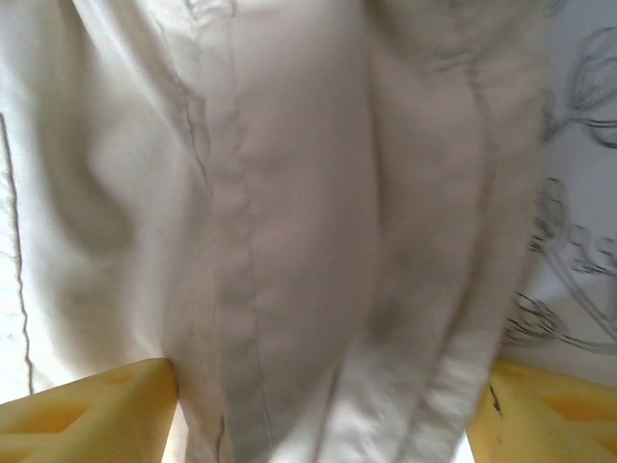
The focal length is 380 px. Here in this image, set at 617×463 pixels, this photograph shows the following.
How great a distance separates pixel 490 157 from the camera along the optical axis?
3.08 inches

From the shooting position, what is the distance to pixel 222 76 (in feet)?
0.284

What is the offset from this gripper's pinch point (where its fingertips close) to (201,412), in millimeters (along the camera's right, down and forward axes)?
(-30, 12, 5)

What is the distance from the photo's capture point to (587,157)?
0.072 metres

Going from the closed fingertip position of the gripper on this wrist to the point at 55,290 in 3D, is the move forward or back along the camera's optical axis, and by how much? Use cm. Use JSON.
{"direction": "forward", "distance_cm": 2.1}

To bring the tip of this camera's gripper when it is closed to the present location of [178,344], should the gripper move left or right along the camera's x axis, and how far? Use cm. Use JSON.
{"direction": "left", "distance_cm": 3.7}

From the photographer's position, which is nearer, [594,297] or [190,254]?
[594,297]

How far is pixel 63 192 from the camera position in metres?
0.110

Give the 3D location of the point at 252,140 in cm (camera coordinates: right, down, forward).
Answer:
(-1.3, -2.0, 8.4)

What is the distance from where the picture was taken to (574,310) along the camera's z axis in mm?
79

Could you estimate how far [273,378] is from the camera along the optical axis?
8.5cm

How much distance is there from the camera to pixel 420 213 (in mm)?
84

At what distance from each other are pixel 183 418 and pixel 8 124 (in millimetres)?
96

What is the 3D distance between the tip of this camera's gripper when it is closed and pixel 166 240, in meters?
0.054

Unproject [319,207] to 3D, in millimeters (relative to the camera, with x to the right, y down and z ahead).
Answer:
(2, -5, 82)

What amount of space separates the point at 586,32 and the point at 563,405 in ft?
0.228

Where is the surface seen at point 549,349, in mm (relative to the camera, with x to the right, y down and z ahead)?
(53, 26, 83)

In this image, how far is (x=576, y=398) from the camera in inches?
2.76

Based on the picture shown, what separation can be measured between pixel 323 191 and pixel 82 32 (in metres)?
0.085

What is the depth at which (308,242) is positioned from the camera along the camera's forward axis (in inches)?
3.24

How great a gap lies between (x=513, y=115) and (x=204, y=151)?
0.226ft

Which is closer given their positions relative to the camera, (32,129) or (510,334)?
(510,334)

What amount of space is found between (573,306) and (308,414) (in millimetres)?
64

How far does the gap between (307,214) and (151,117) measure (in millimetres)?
53

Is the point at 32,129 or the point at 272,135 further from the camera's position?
the point at 32,129
